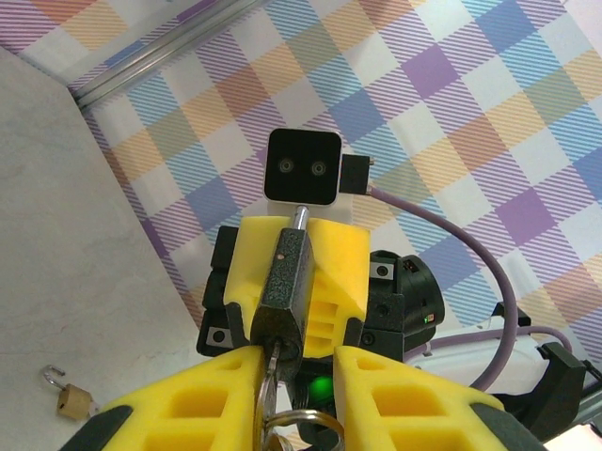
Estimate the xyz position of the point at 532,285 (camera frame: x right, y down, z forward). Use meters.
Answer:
(0.467, 0.115, 0.721)

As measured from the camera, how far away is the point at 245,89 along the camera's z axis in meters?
0.787

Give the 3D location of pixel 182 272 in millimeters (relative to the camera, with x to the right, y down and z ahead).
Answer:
(-237, 94, 769)

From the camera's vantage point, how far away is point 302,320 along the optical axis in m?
0.093

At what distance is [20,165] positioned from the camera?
45.0 cm

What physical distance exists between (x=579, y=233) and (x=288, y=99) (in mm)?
644

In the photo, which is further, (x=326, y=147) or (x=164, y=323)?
(x=164, y=323)

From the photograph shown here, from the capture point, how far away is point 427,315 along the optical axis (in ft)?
0.851

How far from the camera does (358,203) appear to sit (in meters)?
0.754

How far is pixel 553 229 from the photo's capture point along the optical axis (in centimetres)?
72.4

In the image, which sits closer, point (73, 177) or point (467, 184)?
point (73, 177)

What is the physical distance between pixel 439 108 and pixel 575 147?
10.85 inches

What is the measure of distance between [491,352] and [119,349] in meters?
0.399

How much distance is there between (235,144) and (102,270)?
396mm

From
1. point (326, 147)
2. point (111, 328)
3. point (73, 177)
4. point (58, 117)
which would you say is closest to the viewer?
point (326, 147)

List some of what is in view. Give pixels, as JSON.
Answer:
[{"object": "ring", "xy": [287, 427]}]

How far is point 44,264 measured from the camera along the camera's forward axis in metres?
0.395

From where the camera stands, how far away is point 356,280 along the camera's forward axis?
0.126 m
